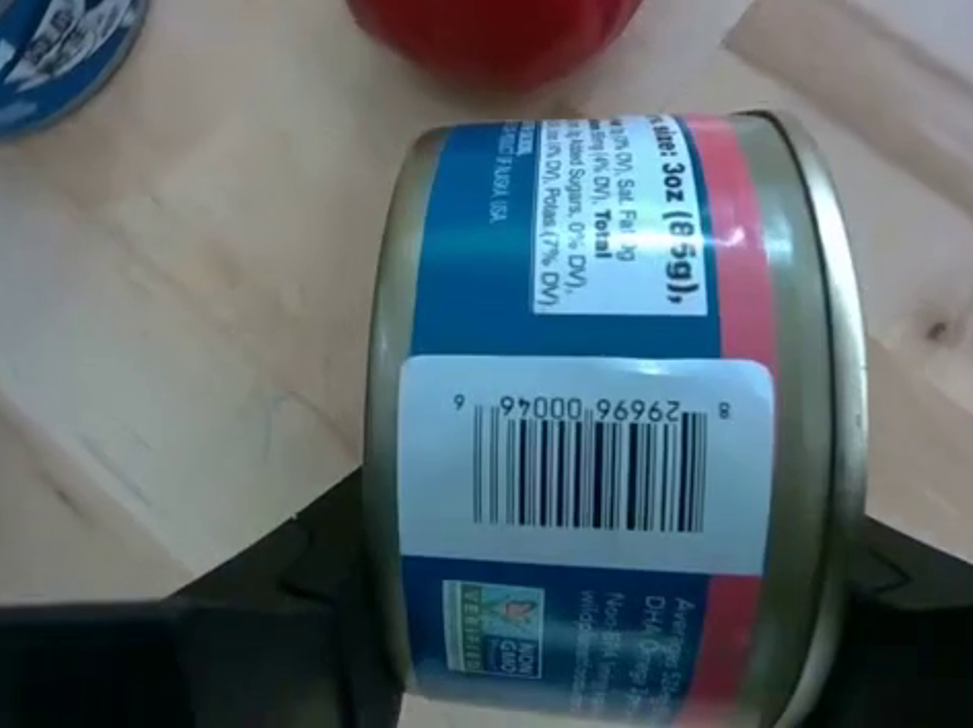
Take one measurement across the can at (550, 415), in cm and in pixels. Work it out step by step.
Real size ≈ 4.6 cm
Opposite edges: (366, 412), (865, 421)
Size in pixels = √((865 − 366)² + (421 − 412)²) = 499 px
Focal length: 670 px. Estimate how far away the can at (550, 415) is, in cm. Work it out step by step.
Distance from the camera = focal length × real size / size in pixels = 670 × 4.6 / 499 = 6.2 cm
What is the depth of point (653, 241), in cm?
6.4
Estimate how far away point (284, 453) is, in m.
0.15
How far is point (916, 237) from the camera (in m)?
0.14
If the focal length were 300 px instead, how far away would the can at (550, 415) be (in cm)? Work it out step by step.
Distance from the camera = focal length × real size / size in pixels = 300 × 4.6 / 499 = 2.8 cm
